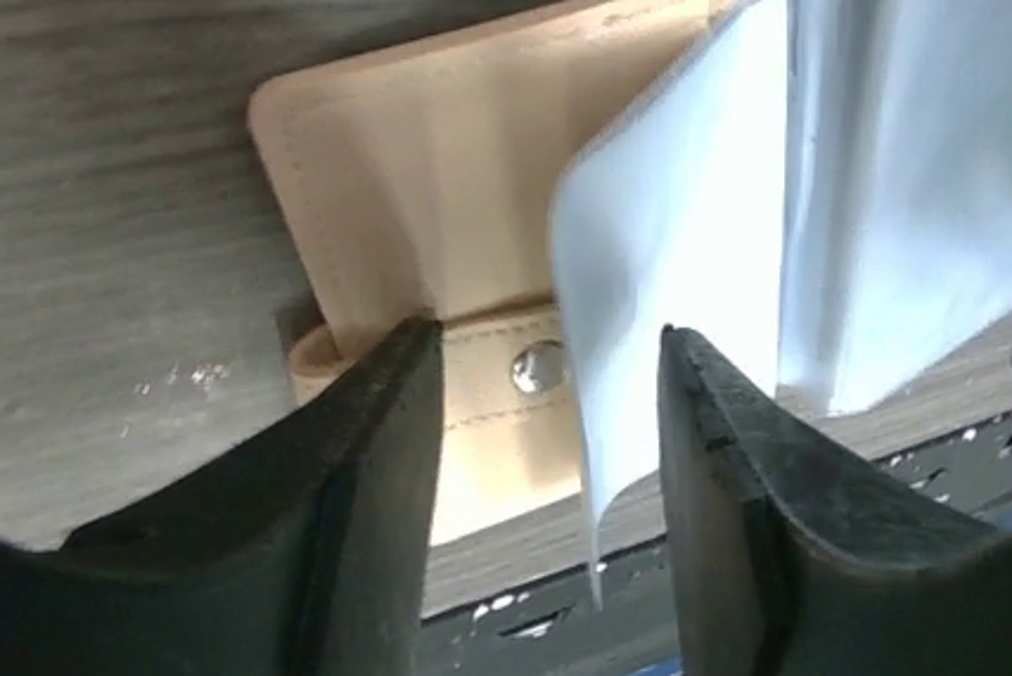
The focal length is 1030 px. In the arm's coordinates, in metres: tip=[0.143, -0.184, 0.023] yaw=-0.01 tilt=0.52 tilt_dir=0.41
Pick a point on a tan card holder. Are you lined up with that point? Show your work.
Tan card holder: at (418, 138)
Spot straight below the gripper: (544, 338)
Error right in the picture ≈ -0.014 m
Error up in the picture ≈ 0.036 m
Picture right, in the arm's axes = (cos(yaw), sin(yaw)) = (cos(-0.01), sin(-0.01)) = (1.000, -0.010)
Picture up, in the arm's axes = (-sin(yaw), cos(yaw)) = (0.010, 1.000)
Move = error right * picture right + error up * picture up = -0.014 * (1.000, -0.010) + 0.036 * (0.010, 1.000) = (-0.014, 0.036) m
Goal = tip + move = (0.143, -0.184) + (-0.014, 0.036) = (0.129, -0.148) m
Distance to move = sqrt((-0.014)^2 + 0.036^2) = 0.039 m
Lined up (within 0.02 m)? 0.039 >= 0.02, so no
